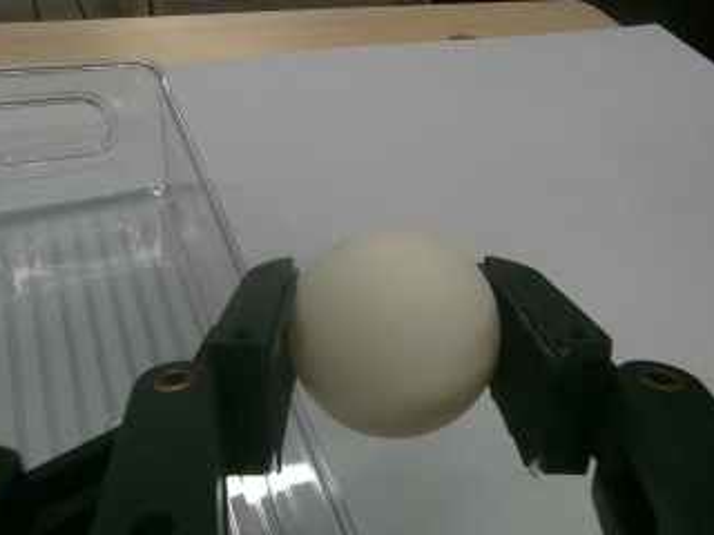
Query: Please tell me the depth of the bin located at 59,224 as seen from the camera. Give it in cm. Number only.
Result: 22.9
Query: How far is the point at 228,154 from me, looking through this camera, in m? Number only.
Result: 0.282
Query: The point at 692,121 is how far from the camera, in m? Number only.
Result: 0.431
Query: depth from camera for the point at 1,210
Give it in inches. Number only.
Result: 8.8
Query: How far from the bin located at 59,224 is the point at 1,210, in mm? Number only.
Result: 27
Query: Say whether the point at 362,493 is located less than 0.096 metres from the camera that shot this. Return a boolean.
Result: False
